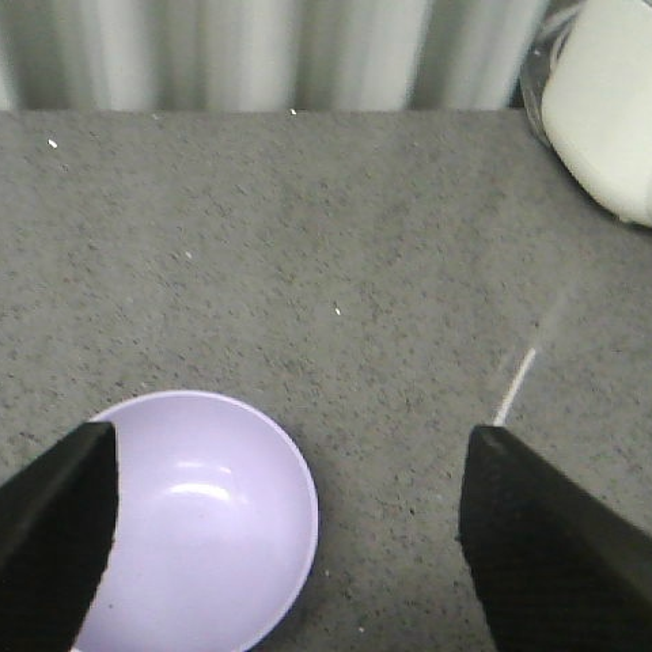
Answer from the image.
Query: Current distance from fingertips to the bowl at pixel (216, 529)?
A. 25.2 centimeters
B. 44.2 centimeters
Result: A. 25.2 centimeters
